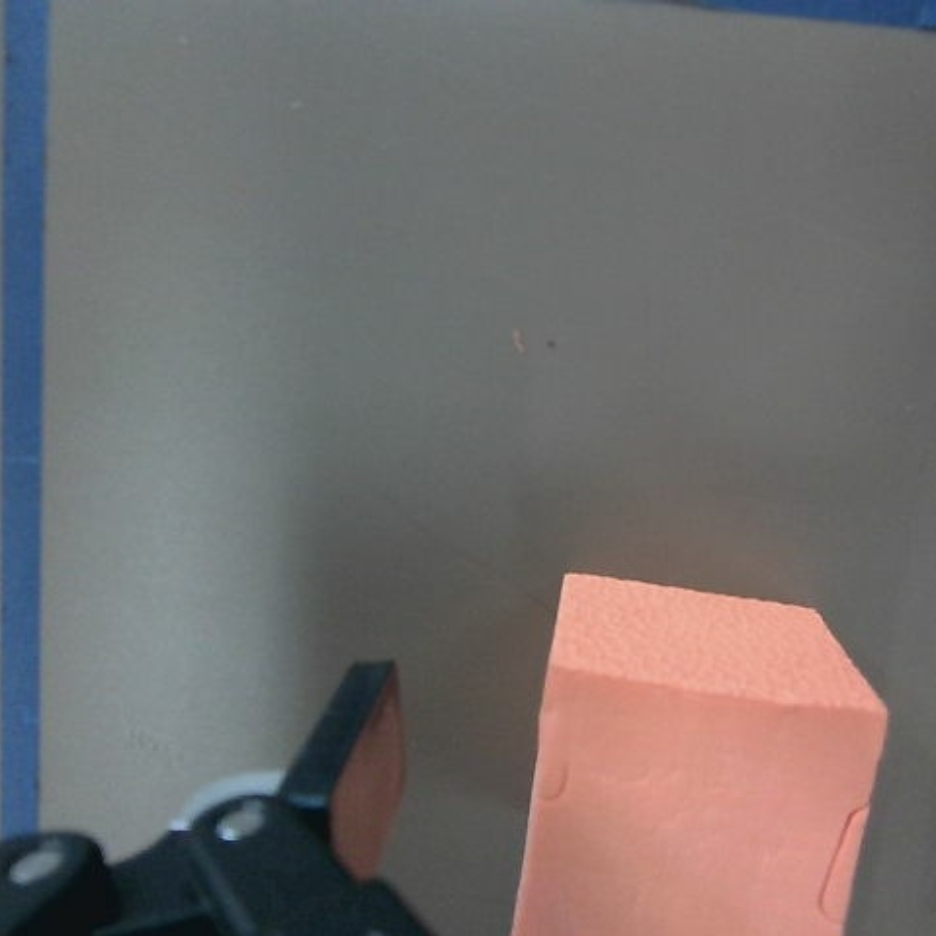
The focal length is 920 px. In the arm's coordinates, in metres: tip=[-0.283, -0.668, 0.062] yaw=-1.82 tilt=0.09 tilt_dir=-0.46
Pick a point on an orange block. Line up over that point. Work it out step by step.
Orange block: pixel (714, 727)
Going straight down, the gripper lands at: (671, 688)
Offset right in the picture ≈ 0.007 m
Offset up in the picture ≈ -0.006 m
Picture right, in the arm's axes = (cos(yaw), sin(yaw)) = (cos(-1.82), sin(-1.82)) = (-0.247, -0.969)
Picture up, in the arm's axes = (-sin(yaw), cos(yaw)) = (0.969, -0.247)
Move = offset right × picture right + offset up × picture up = 0.007 × (-0.247, -0.969) + (-0.006) × (0.969, -0.247) = (-0.008, -0.005) m
New position = tip + move = (-0.283, -0.668) + (-0.008, -0.005) = (-0.291, -0.673) m
Distance to move = √((-0.008)² + (-0.005)²) = 0.009 m
Lined up before the move (within 0.02 m)? 0.009 < 0.02, so yes
